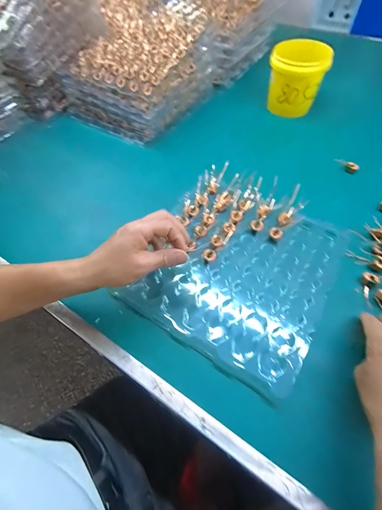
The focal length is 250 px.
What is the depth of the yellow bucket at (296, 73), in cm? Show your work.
Edge pixels: (299, 38), (299, 117)
Physical size ≈ 18.7 cm
Size in the image = 117 - 38 = 79 px
Distance = focal length · physical size / size in the image = 250 · 18.7 / 79 = 59.2 cm
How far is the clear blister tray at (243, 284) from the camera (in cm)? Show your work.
Edge pixels: (115, 290), (279, 402)
Physical size ≈ 30.7 cm
Size in the image = √((279 - 115)² + (402 - 290)²) = 199 px
Distance = focal length · physical size / size in the image = 250 · 30.7 / 199 = 38.6 cm
